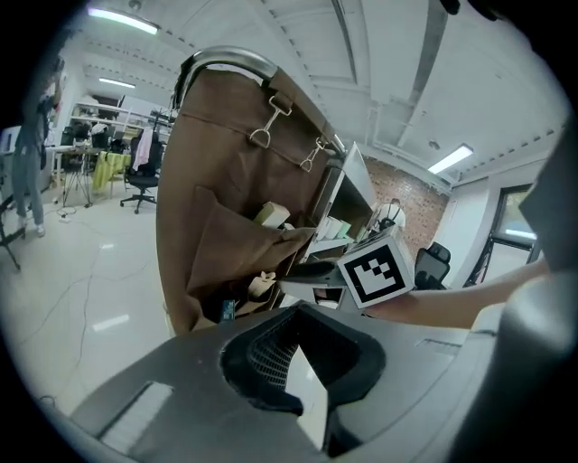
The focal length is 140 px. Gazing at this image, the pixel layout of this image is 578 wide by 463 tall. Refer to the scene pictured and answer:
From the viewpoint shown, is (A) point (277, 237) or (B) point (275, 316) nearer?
(B) point (275, 316)

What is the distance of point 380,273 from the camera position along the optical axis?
117 millimetres

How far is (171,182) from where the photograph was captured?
0.123 m

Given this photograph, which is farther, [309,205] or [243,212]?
[309,205]

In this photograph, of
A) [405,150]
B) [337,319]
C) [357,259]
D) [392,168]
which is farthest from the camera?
[392,168]

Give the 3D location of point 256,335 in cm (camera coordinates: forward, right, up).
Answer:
(6.2, -1.9, -5.4)

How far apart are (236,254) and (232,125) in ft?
0.543

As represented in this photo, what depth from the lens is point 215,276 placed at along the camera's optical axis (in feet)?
0.665

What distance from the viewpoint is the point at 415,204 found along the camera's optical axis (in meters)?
2.443

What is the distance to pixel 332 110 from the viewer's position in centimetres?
214.0

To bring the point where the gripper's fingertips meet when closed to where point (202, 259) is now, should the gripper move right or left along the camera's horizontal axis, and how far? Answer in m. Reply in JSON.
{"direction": "left", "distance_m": 0.124}

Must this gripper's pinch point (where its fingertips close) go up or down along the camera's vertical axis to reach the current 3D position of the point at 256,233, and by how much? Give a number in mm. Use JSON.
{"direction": "up", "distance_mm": 53}

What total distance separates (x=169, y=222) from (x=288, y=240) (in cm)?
19.1

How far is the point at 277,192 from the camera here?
0.744 feet

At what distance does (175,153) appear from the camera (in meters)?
0.113

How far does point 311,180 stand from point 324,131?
10.0 centimetres

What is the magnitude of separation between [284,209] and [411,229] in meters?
3.639

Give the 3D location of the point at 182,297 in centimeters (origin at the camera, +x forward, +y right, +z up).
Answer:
(19.1, -19.2, -11.3)

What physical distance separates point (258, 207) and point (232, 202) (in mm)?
48

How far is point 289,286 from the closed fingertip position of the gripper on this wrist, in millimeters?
106

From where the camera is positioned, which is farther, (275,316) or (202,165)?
(202,165)

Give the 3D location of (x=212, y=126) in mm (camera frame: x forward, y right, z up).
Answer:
(115, -86, 118)

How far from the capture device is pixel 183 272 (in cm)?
17.3

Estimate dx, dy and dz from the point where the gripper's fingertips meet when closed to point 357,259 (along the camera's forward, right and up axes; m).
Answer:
(0.019, 0.058, 0.027)

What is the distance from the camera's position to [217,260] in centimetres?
17.6

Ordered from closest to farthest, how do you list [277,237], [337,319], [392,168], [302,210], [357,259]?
[337,319] → [357,259] → [277,237] → [302,210] → [392,168]

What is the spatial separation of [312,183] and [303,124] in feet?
0.417
